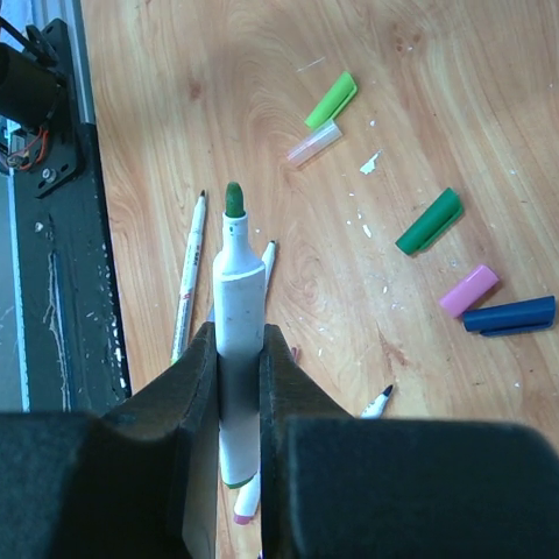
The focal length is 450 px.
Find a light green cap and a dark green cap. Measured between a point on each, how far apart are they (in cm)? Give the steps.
Light green cap: pixel (342, 90), depth ≈ 29.2 cm
Dark green cap: pixel (446, 209), depth ≈ 24.5 cm
Difference across the image ≈ 9.6 cm
Depth difference = 29.2 − 24.5 = 4.7 cm
Distance = √(difference across the image² + depth difference²) = √(9.6² + 4.7²) = 10.7 cm
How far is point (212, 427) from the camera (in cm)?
10.0
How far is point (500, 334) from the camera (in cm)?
22.9
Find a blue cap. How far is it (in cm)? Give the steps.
Position in the image: (529, 315)
Opposite edges: (508, 304), (513, 333)
Apparent size = √((513 − 508)² + (333 − 304)²) = 29 px
Physical size ≈ 1.5 cm
Depth = focal length × physical size ÷ apparent size = 450 × 1.5 ÷ 29 = 23.3 cm
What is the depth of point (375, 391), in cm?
25.7
